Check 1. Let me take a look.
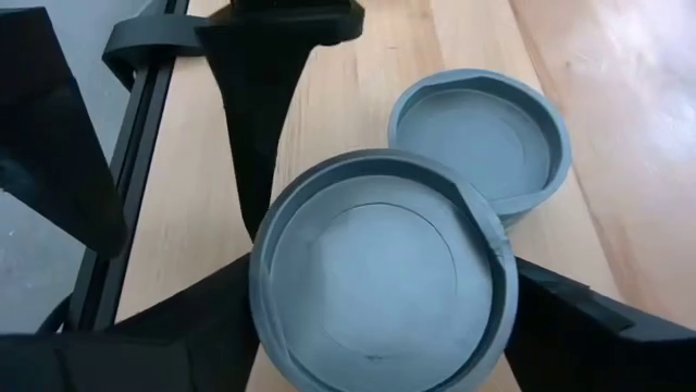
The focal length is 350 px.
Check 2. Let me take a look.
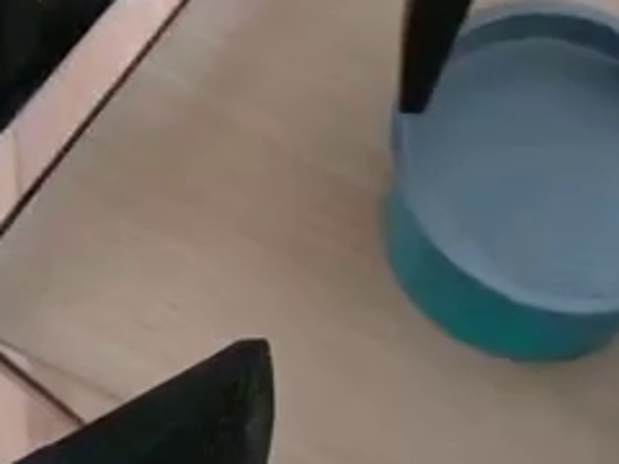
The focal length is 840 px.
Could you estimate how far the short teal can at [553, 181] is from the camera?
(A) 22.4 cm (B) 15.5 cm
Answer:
(B) 15.5 cm
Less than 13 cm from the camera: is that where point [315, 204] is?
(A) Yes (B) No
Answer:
(B) No
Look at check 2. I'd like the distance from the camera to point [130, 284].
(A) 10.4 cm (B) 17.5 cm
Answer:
(B) 17.5 cm
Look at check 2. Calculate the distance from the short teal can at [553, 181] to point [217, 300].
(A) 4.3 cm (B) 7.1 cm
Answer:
(B) 7.1 cm
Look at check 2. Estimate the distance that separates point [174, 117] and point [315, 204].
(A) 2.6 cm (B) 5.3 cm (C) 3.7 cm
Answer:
(C) 3.7 cm
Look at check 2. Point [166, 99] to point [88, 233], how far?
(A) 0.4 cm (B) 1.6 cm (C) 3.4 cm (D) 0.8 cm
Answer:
(C) 3.4 cm
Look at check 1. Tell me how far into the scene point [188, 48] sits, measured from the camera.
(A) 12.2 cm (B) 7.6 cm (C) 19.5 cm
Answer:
(C) 19.5 cm
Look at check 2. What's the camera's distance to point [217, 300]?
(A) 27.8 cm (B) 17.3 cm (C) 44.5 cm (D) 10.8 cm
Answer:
(B) 17.3 cm
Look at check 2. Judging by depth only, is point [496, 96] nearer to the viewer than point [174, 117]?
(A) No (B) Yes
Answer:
(B) Yes
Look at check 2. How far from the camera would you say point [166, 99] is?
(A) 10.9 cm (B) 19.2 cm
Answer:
(B) 19.2 cm
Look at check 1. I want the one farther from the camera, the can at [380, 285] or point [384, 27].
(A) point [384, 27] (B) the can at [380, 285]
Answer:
(A) point [384, 27]
